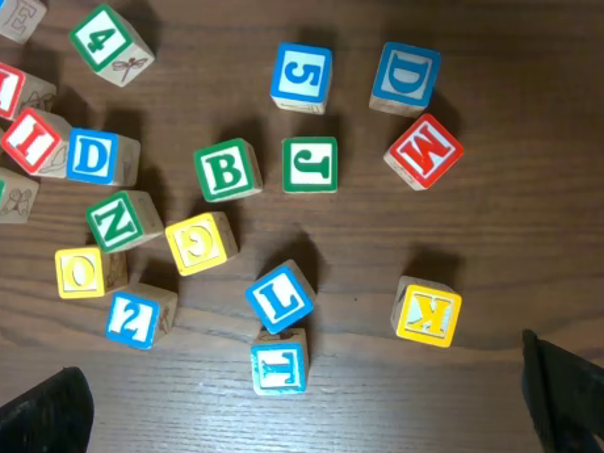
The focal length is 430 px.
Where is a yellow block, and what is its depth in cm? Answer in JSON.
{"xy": [431, 303], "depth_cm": 23.2}
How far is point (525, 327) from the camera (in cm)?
25.7
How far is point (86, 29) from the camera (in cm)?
24.3
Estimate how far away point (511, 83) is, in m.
0.250
